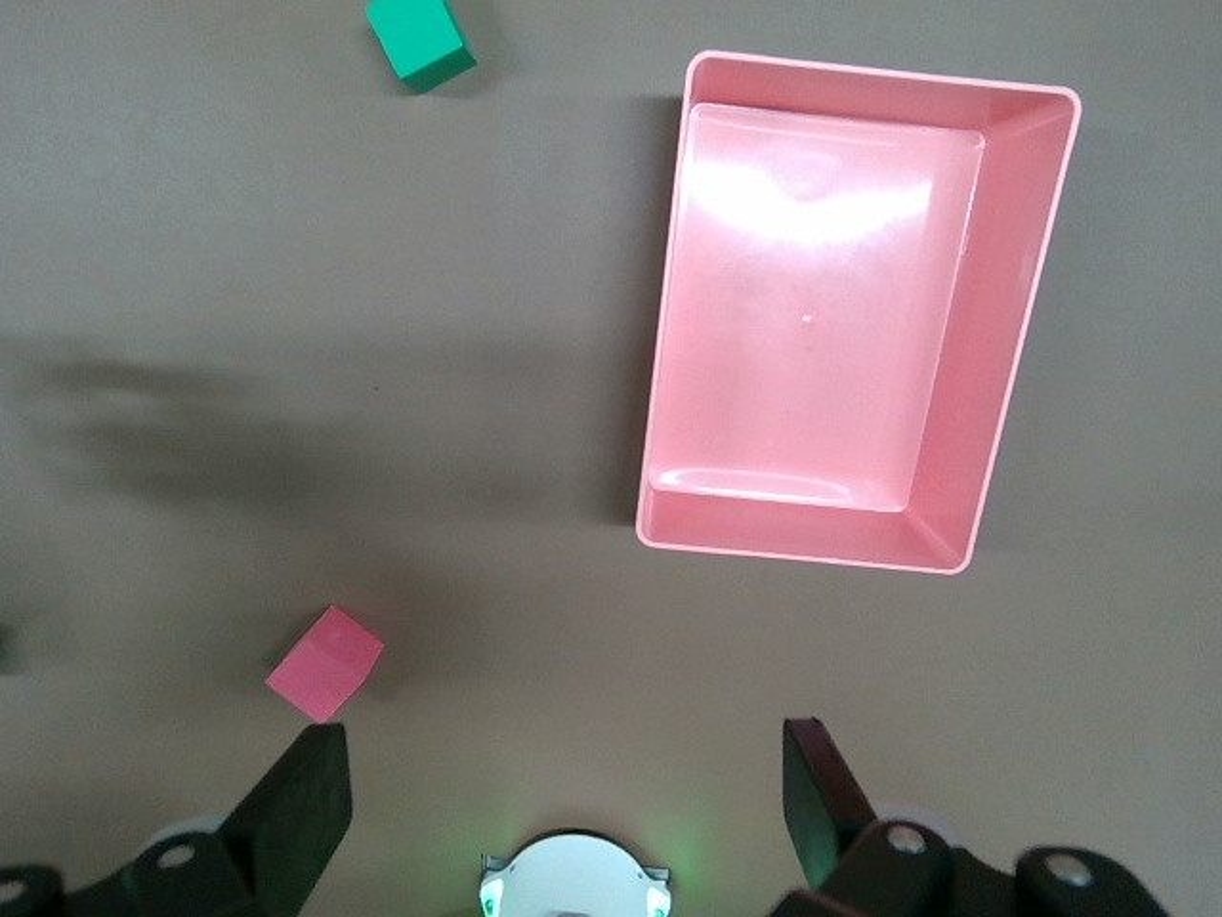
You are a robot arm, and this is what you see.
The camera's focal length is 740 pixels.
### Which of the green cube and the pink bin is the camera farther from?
pink bin

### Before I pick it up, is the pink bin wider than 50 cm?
No

